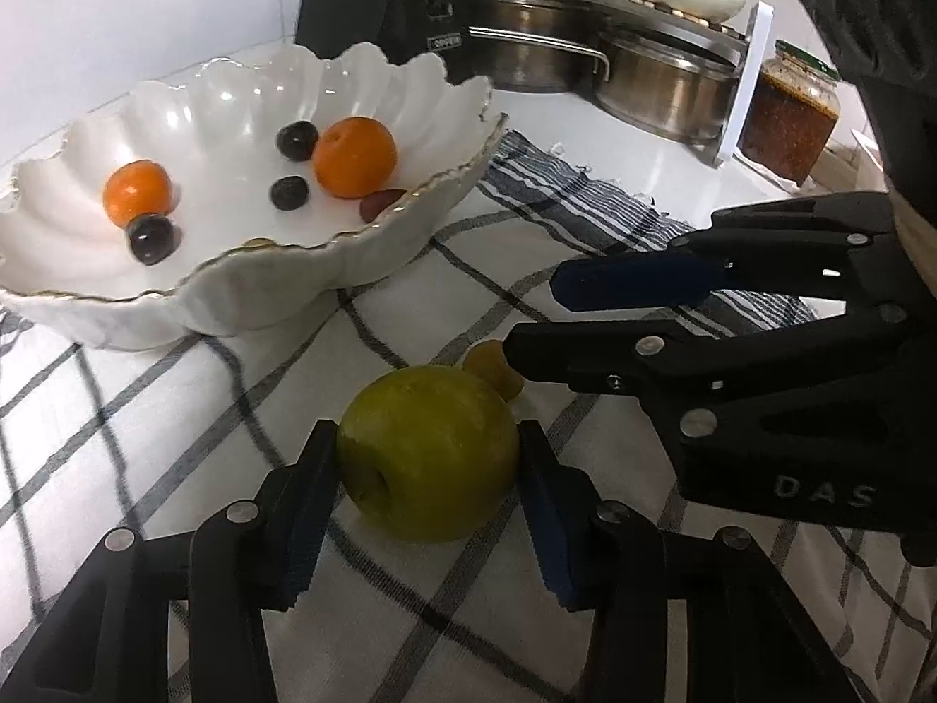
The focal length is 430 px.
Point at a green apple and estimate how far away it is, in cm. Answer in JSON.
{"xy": [429, 439], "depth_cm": 9.4}
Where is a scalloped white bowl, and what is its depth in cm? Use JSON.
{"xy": [61, 264], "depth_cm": 16.8}
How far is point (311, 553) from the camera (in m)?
0.081
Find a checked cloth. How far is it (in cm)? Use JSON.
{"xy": [193, 443], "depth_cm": 13.8}
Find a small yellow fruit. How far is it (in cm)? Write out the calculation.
Location: (484, 360)
Opposite edges: (472, 347), (523, 387)
Size in the image = √((523 - 472)² + (387 - 347)²) = 65 px
Actual size ≈ 2.3 cm
Depth = focal length · actual size / size in the image = 430 · 2.3 / 65 = 15.2 cm
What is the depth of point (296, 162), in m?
0.262
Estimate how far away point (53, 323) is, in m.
0.104
